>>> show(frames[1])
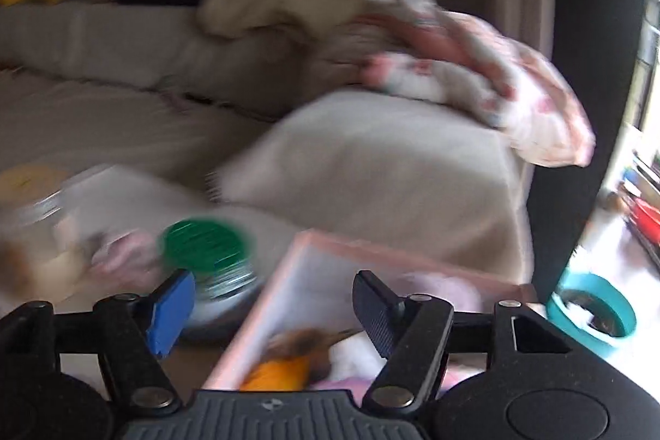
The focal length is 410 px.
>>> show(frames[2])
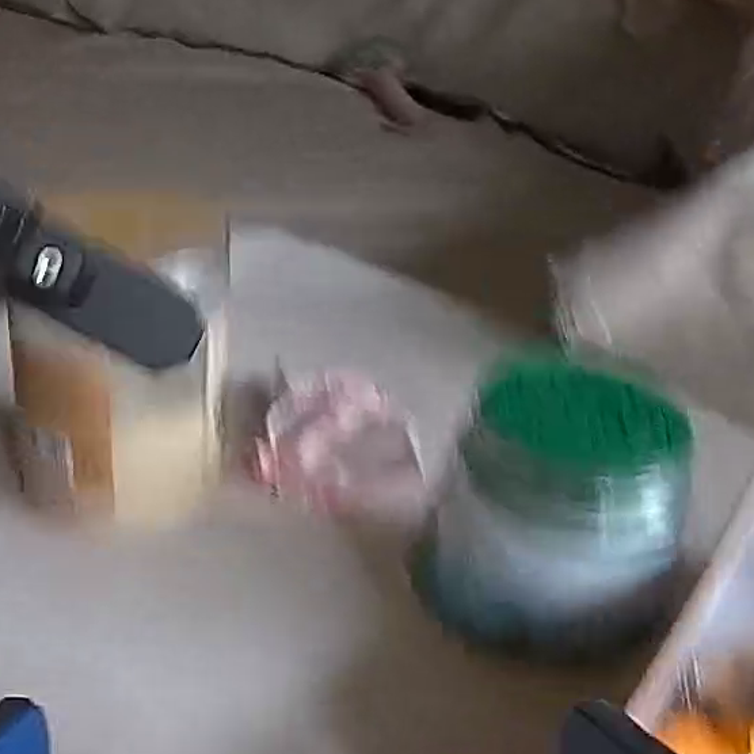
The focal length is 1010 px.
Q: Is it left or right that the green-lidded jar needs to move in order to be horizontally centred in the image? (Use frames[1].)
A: right
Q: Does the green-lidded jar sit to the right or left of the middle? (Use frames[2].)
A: right
